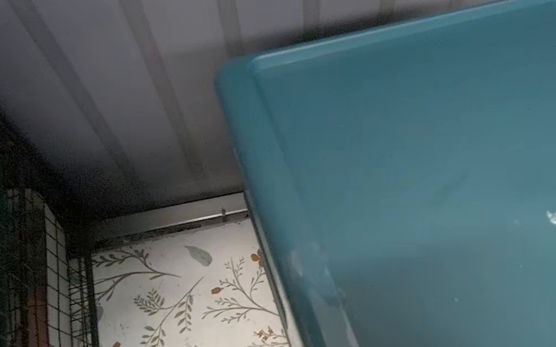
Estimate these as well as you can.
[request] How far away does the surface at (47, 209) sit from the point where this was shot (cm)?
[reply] Roughly 34.8 centimetres.
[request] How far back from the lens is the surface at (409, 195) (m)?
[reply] Roughly 0.119 metres.
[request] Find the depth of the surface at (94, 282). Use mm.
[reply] Roughly 353 millimetres.
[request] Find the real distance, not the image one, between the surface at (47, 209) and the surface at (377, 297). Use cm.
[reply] Roughly 32.7 centimetres.
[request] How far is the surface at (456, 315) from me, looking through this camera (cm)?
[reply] Roughly 9.6 centimetres.
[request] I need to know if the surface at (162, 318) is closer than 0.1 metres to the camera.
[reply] No.
